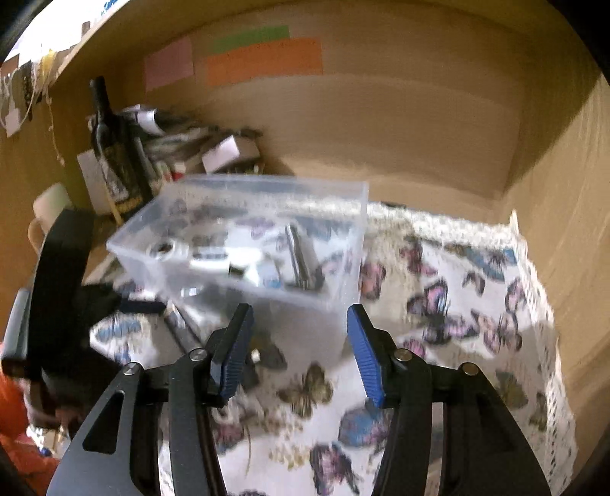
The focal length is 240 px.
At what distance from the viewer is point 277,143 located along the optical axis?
0.369 metres

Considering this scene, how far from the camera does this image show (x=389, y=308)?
0.211 m

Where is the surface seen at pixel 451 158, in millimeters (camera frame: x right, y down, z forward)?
(233, -146, 284)

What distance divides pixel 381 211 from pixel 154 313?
30.7 cm

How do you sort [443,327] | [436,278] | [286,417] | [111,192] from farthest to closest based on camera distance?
[111,192], [436,278], [443,327], [286,417]

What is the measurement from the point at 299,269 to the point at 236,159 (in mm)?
210

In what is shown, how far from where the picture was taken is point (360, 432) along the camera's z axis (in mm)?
130

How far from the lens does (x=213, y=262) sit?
24.0 centimetres

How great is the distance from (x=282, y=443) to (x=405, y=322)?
0.149 metres

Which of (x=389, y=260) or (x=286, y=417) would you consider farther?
(x=389, y=260)

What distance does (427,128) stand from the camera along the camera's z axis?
27.1 centimetres

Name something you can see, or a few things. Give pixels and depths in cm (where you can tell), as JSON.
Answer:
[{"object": "dark wine bottle", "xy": [114, 152], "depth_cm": 25.2}, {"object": "bin", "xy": [243, 244]}, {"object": "cream mug", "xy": [49, 205]}]

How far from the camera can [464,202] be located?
317 millimetres

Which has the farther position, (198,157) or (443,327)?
(198,157)

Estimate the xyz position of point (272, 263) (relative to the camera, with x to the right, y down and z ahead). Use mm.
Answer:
(-24, 9, 208)

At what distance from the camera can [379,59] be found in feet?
0.748

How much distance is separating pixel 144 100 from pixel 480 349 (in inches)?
27.73

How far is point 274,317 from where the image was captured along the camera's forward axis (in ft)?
0.564
